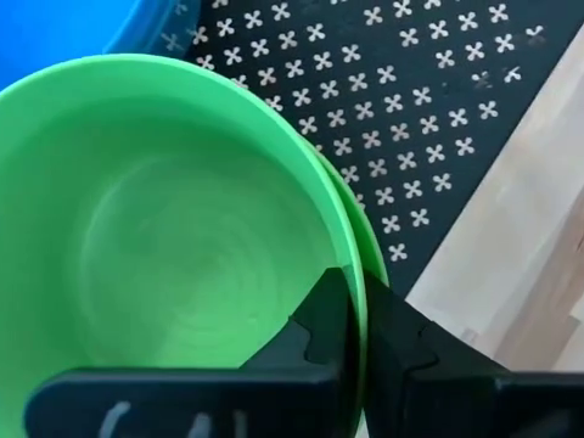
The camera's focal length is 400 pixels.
(1) Which is the more faraway one, the spot at pixel [147, 349] or the spot at pixel [526, 340]?
Solution: spot at pixel [526, 340]
(2) Which is further off, the spot at pixel [471, 228] or the spot at pixel [551, 56]?
Solution: spot at pixel [471, 228]
(3) Let me know the depth of the spot at pixel [212, 147]. (in millimeters) Leave out the unit.
Solution: 126
(4) please estimate depth for the spot at pixel [13, 206]
(in millimeters) Leave out the unit.
Solution: 123
(5) I want to know how far the spot at pixel [138, 271] is from the camera. (in millimeters) Leave out the unit.
Solution: 141
(6) Distance from the spot at pixel [147, 349] to the spot at pixel [551, 56], in millimeters? Leave out the unit.
Solution: 187
